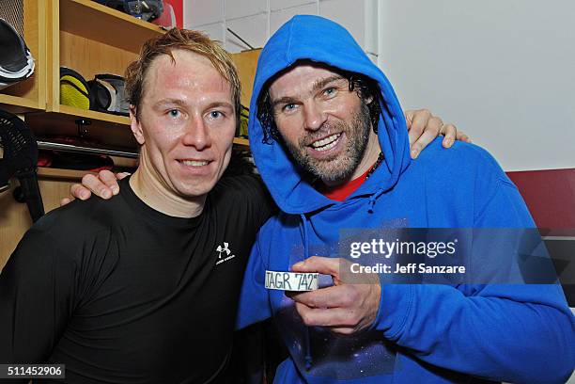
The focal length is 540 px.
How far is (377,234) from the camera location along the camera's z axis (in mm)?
1144

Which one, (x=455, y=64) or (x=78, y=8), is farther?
(x=455, y=64)

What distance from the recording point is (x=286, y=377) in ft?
4.17

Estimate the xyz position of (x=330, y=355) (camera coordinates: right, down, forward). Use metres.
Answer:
(0.09, 0.36, 1.17)

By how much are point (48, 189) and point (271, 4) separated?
3.98 ft

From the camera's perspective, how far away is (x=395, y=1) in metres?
2.08

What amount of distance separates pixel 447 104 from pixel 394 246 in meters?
1.00

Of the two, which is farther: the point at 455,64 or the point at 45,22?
the point at 455,64

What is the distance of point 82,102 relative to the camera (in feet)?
5.14

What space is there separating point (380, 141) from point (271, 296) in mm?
448

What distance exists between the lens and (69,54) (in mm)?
1873

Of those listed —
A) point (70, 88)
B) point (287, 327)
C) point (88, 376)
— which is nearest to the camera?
point (88, 376)

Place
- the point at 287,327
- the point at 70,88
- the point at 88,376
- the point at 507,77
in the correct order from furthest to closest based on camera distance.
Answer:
the point at 507,77 → the point at 70,88 → the point at 287,327 → the point at 88,376

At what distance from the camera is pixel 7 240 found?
1702mm

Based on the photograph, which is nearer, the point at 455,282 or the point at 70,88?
the point at 455,282

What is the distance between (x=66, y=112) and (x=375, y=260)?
0.95 m

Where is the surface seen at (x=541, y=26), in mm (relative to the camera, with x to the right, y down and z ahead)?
(847, -549, 1786)

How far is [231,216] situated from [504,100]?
1096mm

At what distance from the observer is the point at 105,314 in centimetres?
107

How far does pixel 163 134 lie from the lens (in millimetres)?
1153

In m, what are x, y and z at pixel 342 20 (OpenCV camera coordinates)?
(0.22, -0.68, 2.13)

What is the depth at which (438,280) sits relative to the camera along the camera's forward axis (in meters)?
1.10

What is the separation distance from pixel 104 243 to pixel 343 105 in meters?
0.59
